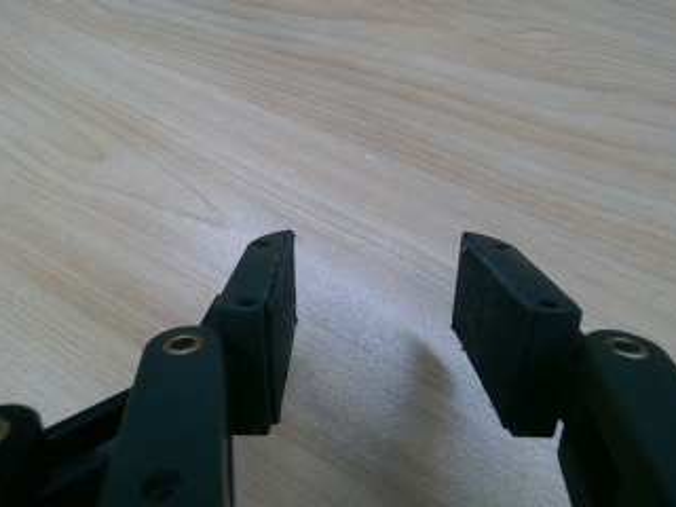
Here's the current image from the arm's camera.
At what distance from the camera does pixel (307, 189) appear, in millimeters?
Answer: 144 mm.
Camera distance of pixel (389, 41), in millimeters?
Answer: 191 mm.
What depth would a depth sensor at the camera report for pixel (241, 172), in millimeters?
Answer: 146 mm.
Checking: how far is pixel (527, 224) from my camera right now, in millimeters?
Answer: 141 mm.
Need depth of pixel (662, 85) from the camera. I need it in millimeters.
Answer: 186 mm.
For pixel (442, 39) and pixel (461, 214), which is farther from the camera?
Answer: Pixel (442, 39).
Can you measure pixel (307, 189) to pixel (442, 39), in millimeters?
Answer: 103 mm.
